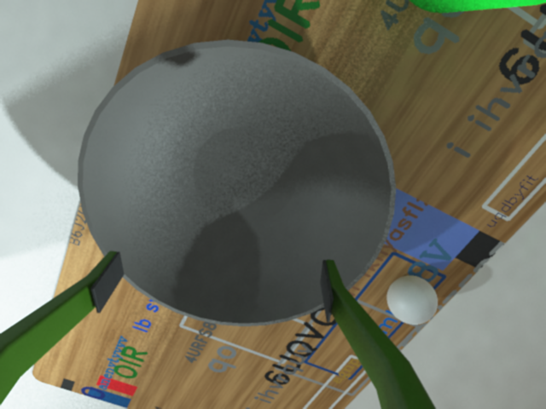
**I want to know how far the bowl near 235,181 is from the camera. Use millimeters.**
Roughly 265 millimeters from the viewpoint.

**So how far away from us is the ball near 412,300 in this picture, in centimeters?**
Close to 28 centimeters.

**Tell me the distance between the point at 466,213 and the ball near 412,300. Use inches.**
Close to 3 inches.

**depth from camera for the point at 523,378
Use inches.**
Approximately 15 inches.

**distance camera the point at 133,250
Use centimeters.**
I'd estimate 25 centimeters.

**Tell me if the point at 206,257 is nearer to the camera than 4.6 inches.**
No

